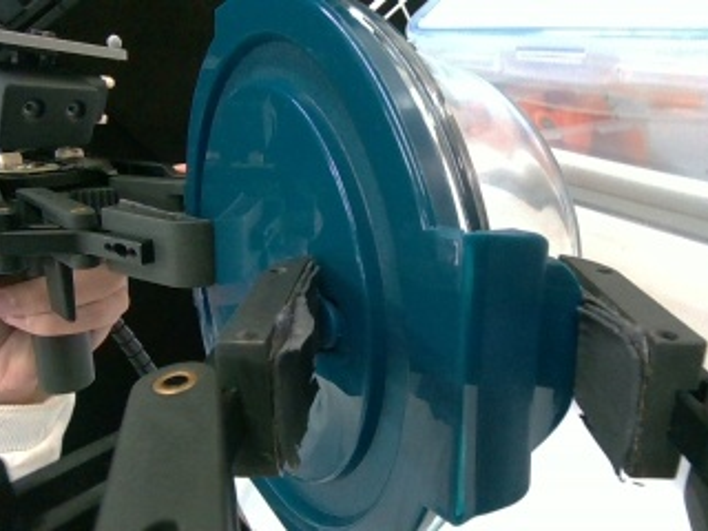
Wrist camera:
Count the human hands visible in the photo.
There is one human hand visible.
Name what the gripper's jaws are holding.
A teal lid on a clear container
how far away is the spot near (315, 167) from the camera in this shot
0.100m.
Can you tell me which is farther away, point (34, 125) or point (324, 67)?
Point (34, 125).
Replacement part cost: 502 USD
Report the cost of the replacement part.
The replacement part costs 502 USD.
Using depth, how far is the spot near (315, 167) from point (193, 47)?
1.152m.
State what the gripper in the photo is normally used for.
It is normally used for grasping and holding objects.
